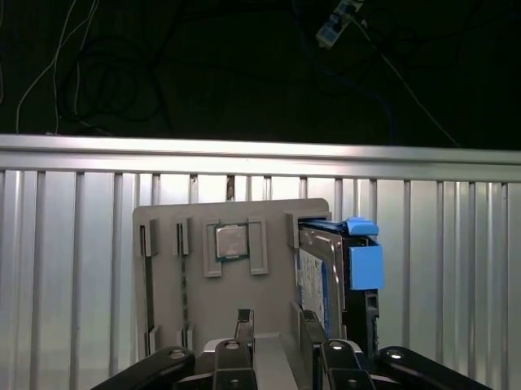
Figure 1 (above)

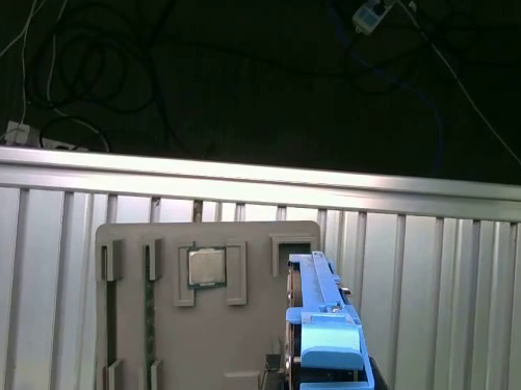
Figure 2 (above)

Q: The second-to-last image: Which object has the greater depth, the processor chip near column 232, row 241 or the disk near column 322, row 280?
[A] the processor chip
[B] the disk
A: [A] the processor chip
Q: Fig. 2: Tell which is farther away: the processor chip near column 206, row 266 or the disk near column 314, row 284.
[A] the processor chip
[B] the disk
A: [A] the processor chip
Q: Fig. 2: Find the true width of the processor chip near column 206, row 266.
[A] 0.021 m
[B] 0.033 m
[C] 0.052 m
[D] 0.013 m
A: [B] 0.033 m
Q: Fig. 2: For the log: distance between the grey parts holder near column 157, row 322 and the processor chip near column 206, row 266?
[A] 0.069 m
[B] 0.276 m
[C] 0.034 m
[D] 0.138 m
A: [A] 0.069 m
